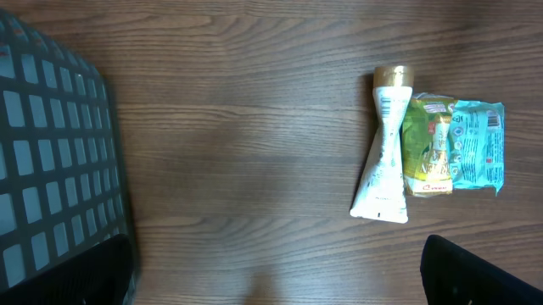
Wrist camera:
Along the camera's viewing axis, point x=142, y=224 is 406 millimeters out.
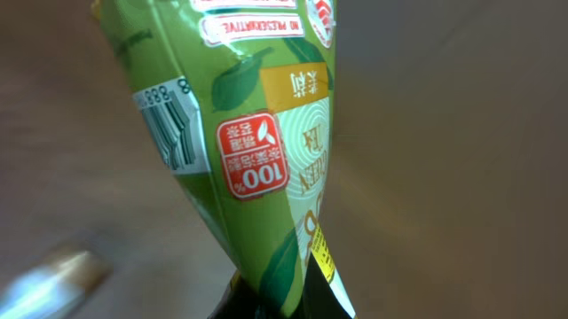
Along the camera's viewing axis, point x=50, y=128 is 331 millimeters out.
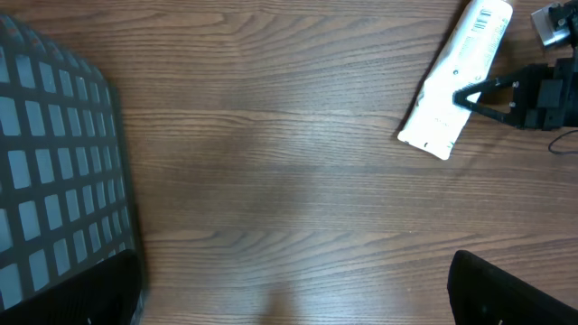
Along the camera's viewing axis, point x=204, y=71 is 382 millimeters out.
